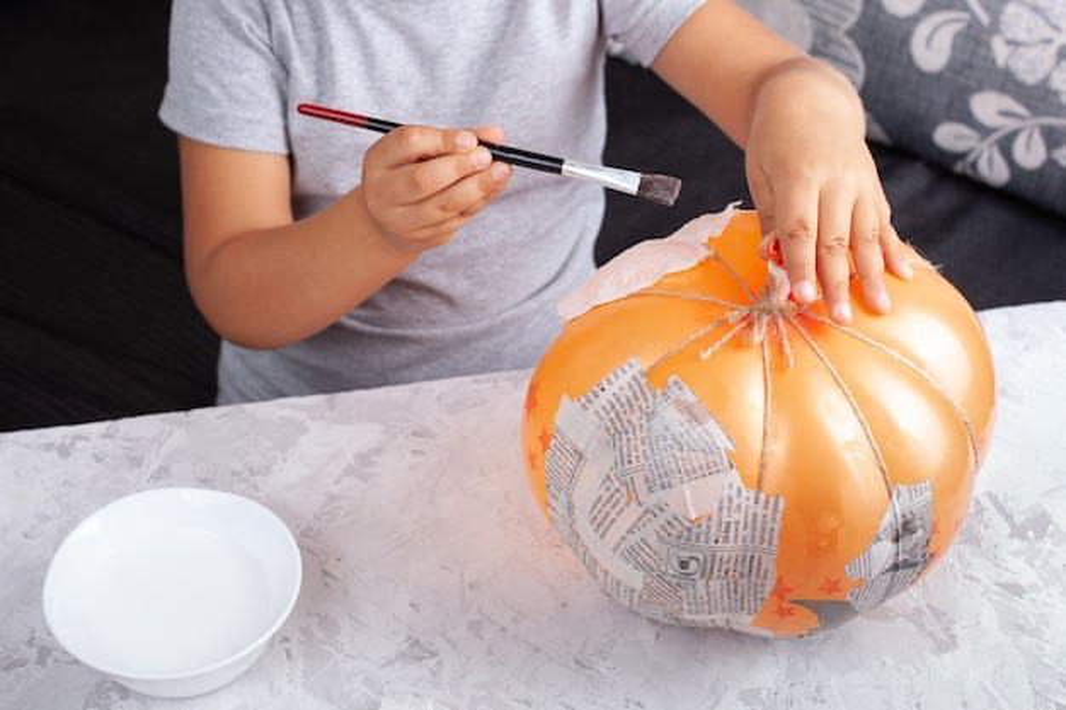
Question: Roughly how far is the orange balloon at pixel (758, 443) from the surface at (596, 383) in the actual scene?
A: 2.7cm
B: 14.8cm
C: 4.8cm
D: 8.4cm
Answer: D

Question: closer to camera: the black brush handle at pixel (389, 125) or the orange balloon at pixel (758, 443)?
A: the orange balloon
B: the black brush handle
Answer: A

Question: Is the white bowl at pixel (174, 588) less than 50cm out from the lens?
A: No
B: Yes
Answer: A

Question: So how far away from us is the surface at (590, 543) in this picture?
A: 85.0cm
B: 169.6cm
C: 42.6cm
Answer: A

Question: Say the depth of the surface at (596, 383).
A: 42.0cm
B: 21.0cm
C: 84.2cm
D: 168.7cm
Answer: C

